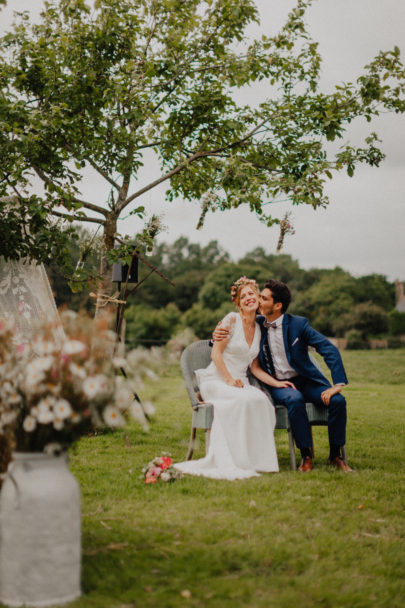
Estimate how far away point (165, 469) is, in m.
5.16
